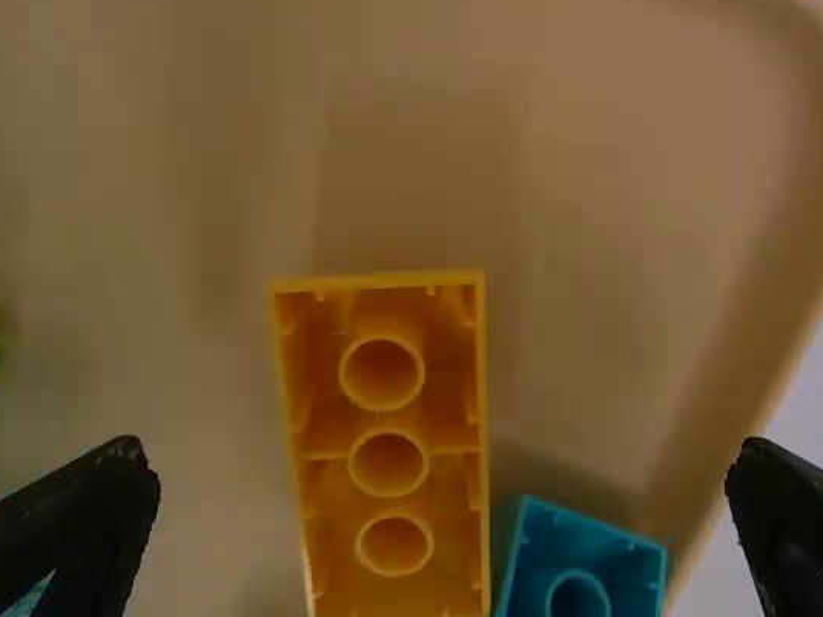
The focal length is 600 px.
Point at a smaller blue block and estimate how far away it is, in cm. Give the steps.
Location: (591, 559)
Edges: (499, 556), (665, 556)
Size in pixels = 665 - 499 = 166 px
Physical size ≈ 3.2 cm
Depth = focal length * physical size / size in pixels = 600 * 3.2 / 166 = 11.6 cm
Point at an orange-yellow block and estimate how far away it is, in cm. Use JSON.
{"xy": [392, 405], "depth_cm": 9.4}
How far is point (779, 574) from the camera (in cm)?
8.2
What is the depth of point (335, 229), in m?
0.108
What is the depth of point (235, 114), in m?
0.102
